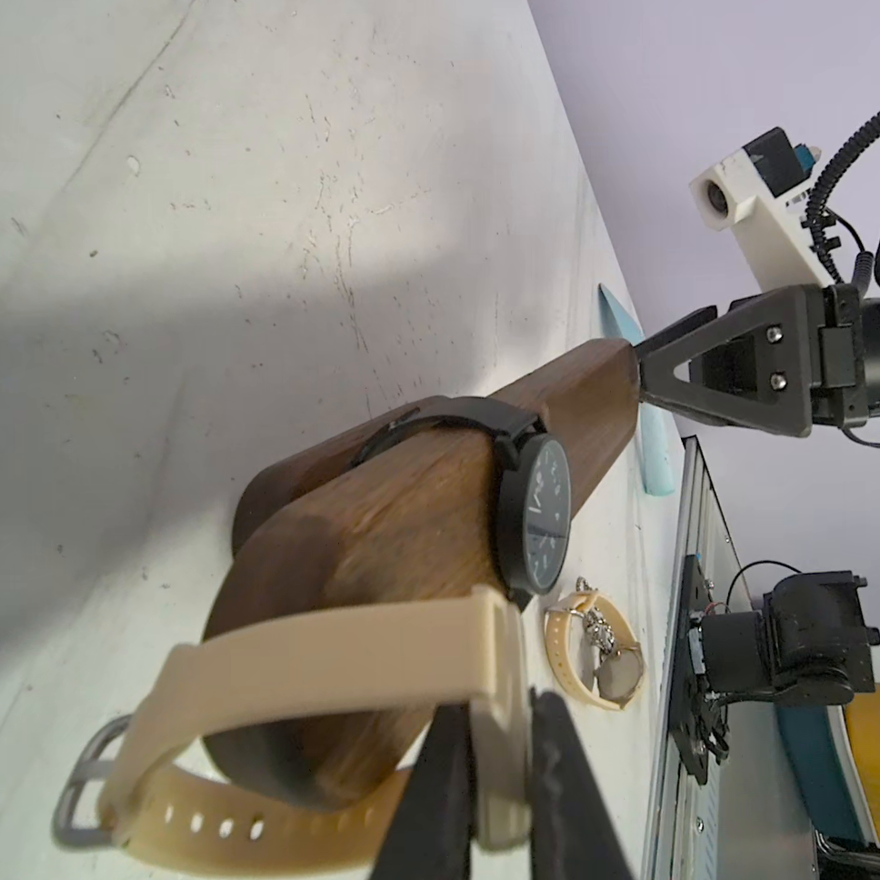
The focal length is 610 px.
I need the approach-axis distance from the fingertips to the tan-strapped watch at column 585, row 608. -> Estimated 19.3 centimetres.
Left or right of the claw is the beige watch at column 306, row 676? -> left
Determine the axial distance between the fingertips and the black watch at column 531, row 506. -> Roughly 6.2 centimetres.
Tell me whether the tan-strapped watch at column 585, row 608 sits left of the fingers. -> No.
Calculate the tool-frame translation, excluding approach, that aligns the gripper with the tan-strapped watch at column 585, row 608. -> Shift 4.5 centimetres right and 17.7 centimetres down.
